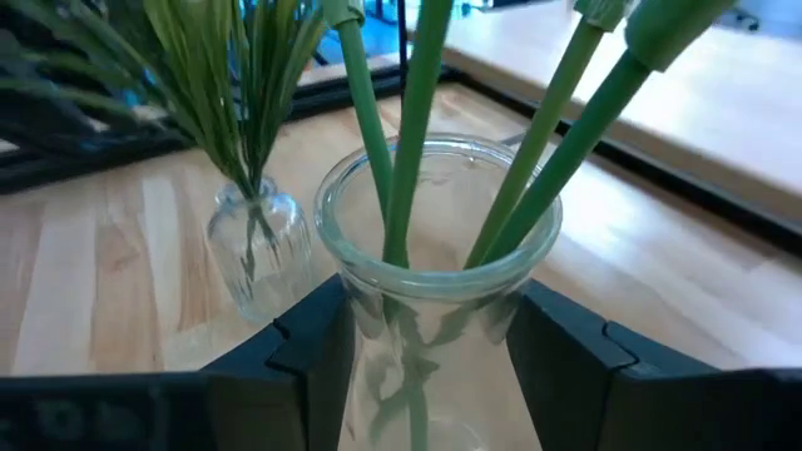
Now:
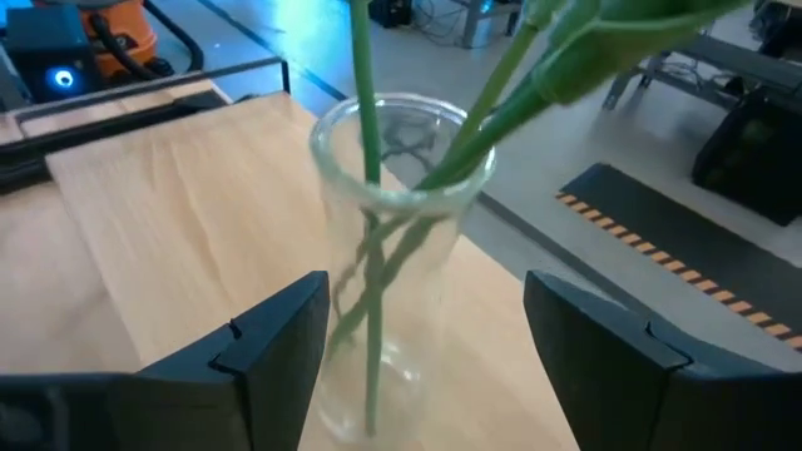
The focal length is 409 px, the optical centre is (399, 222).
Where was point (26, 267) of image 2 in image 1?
[329, 164]
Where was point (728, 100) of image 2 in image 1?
out of view
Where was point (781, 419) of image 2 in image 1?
on the gripper
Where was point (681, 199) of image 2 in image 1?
out of view
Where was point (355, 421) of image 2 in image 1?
out of view
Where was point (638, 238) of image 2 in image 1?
out of view
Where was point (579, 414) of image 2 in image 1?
on the gripper
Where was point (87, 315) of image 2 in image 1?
hidden
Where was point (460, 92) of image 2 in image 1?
hidden
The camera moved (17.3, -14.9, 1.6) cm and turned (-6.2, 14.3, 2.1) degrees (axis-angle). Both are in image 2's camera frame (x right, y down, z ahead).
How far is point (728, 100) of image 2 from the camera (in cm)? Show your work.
Match in image 1: out of view, so can't triangulate
Depth by eye ≈ 222.9 cm
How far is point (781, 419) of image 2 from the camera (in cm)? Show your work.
Match in image 1: it moves with the camera, so can't triangulate
Depth by eye ≈ 4.4 cm
